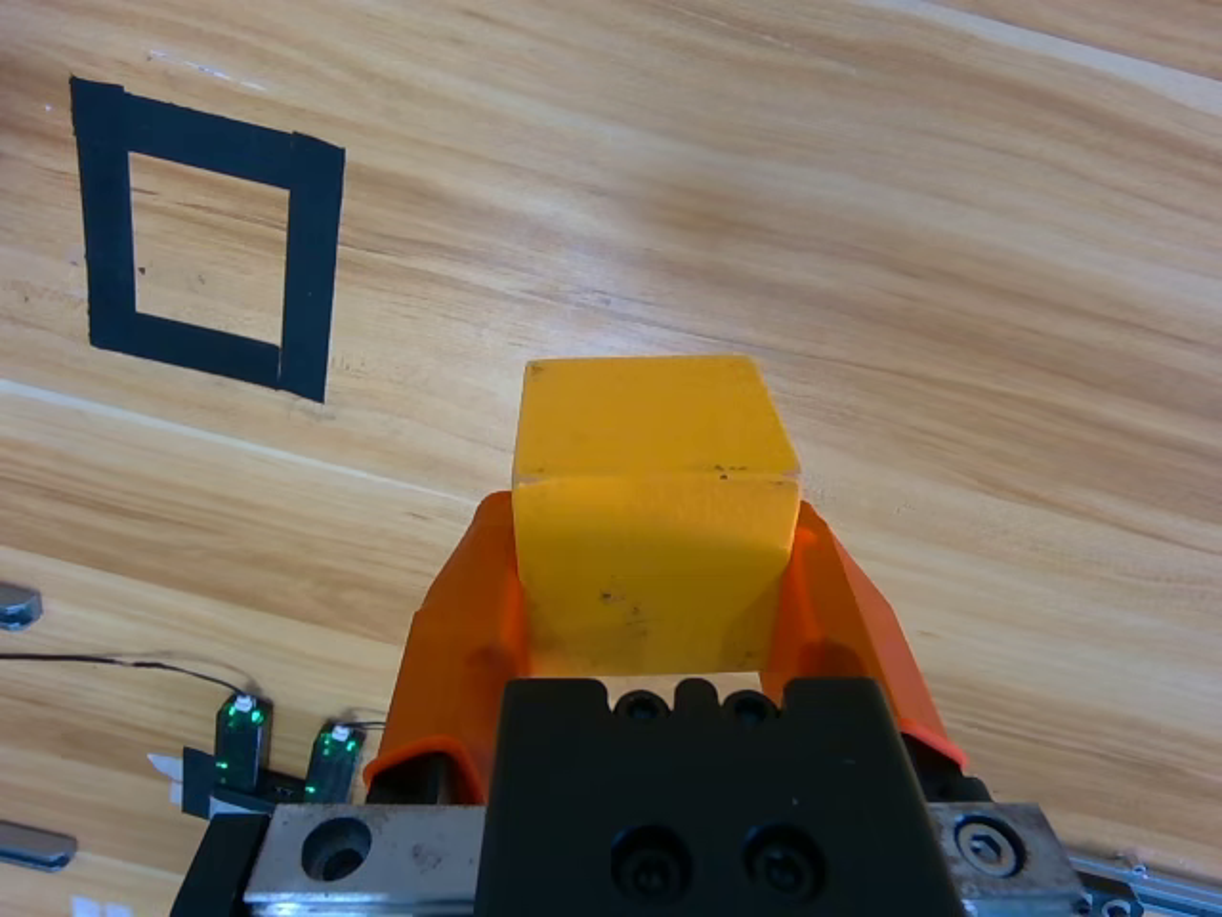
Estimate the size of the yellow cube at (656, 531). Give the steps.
Physical size ~ 5.7 cm
Edges: (656, 358), (656, 673)
Size in the image = 673 - 358 = 315 px
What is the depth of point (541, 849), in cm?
6.5
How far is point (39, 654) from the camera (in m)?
0.39
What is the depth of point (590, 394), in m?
0.13
